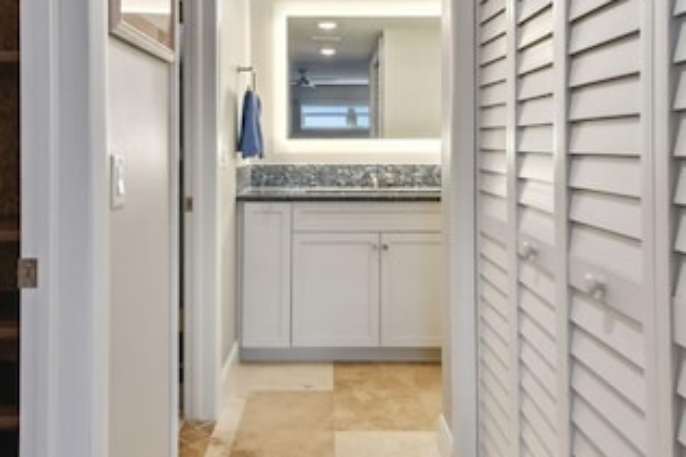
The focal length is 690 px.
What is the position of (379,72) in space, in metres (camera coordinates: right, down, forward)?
(0.23, -0.98, 4.21)

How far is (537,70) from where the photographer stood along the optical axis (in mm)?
1608

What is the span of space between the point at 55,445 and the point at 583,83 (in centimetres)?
123

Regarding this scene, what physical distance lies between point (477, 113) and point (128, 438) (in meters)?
1.41

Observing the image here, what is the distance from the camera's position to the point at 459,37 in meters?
2.25

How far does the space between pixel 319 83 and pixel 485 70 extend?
2.18 metres

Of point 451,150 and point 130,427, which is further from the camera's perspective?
point 451,150

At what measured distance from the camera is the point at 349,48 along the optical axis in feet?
13.8

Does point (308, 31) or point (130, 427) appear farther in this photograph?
point (308, 31)

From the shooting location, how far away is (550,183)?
157cm

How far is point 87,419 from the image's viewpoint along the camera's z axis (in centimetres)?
140

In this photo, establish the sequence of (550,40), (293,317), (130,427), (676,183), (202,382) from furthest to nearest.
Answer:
(293,317), (202,382), (130,427), (550,40), (676,183)

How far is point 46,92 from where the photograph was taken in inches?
50.8

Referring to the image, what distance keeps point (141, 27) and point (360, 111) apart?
265cm

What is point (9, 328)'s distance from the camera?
4.71 ft

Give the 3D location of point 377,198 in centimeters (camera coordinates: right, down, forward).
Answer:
(18, -17, 371)

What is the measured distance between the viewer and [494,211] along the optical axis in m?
2.11

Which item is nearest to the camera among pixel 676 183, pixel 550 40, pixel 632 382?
pixel 676 183

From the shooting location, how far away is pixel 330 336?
381 cm

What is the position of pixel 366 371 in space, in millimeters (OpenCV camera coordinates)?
(122, 727, 3727)

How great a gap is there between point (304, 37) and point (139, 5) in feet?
8.66

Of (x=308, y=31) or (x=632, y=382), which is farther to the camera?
(x=308, y=31)

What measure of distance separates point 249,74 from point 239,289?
4.12 feet
